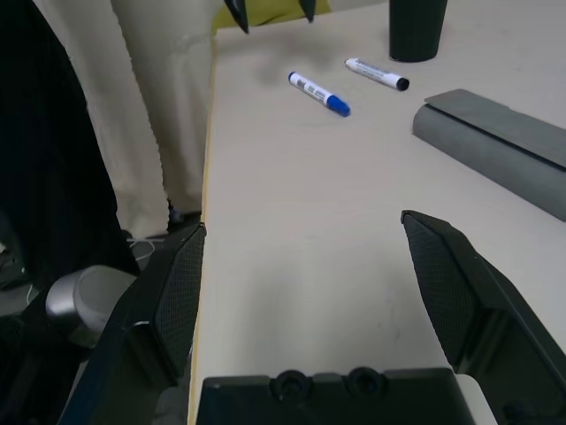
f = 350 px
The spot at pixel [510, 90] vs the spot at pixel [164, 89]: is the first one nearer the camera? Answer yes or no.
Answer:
yes
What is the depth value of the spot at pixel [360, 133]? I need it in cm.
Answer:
Depth: 33.7 centimeters.
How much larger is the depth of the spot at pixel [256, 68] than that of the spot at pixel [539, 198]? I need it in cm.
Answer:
28.8 centimeters.
